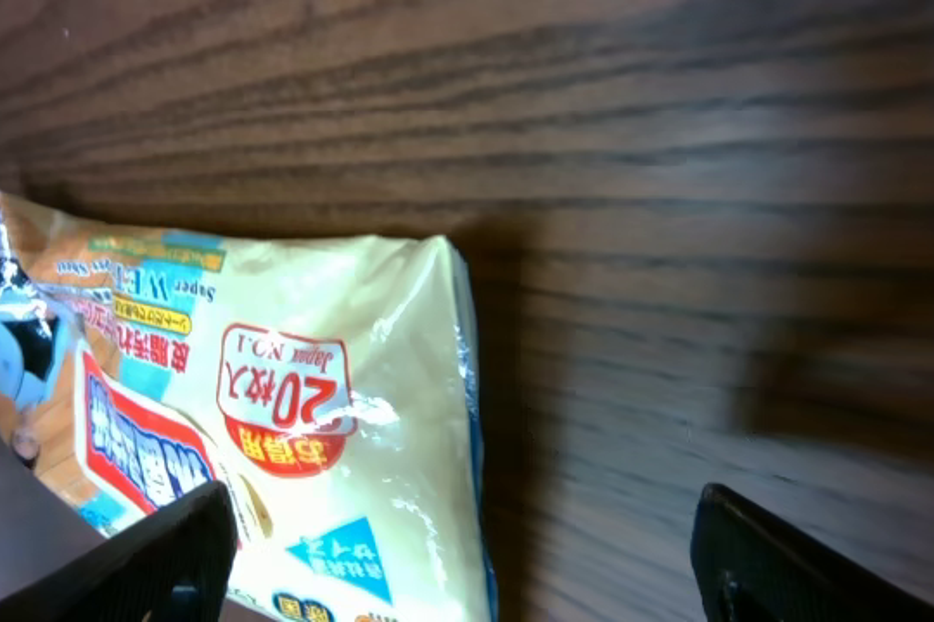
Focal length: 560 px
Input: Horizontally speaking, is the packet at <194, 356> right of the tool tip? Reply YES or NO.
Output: NO.
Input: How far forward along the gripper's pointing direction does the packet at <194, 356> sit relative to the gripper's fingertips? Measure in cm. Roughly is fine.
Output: 5 centimeters.
